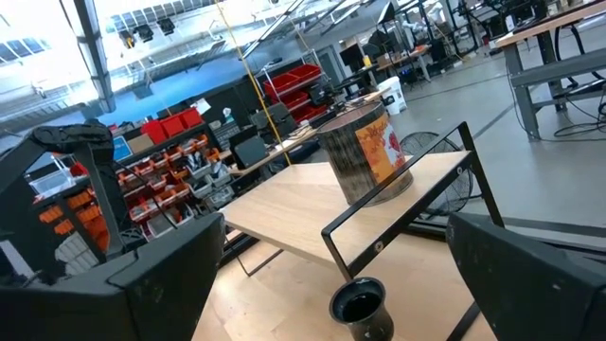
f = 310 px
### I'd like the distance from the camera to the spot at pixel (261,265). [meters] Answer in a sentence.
From the viewpoint of this photo, the spot at pixel (261,265) is 0.627 m away.

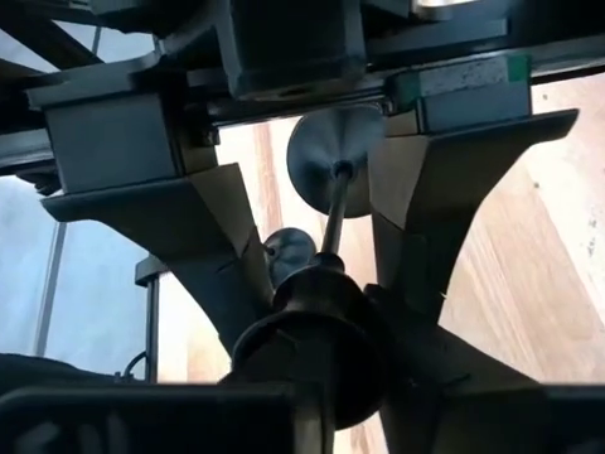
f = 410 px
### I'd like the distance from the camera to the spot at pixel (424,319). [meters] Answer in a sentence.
From the viewpoint of this photo, the spot at pixel (424,319) is 0.081 m away.

